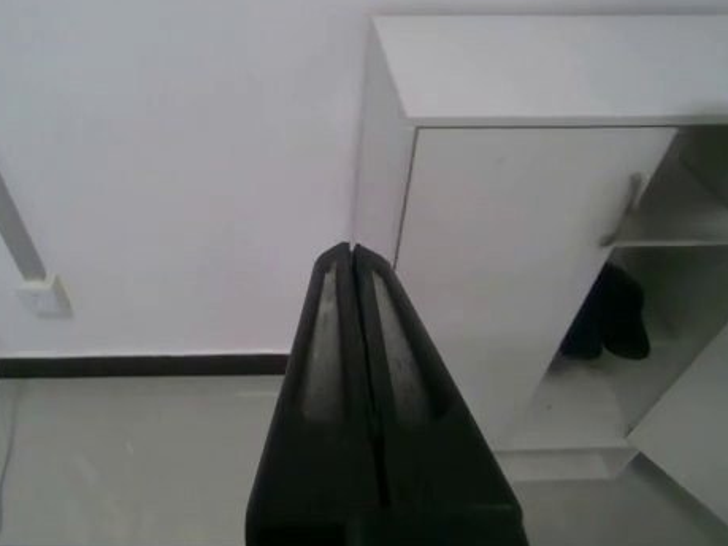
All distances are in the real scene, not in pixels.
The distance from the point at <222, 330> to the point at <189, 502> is 12.7 in.
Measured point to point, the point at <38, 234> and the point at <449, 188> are 27.0 in apart.
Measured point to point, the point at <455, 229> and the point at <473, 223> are 0.7 in apart.
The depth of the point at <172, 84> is 26.1 in.
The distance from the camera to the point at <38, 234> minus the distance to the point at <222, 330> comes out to -8.4 in.
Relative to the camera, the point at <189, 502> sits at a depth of 36.2 in.
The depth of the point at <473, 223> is 20.2 in.
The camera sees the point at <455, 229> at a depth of 20.3 in.
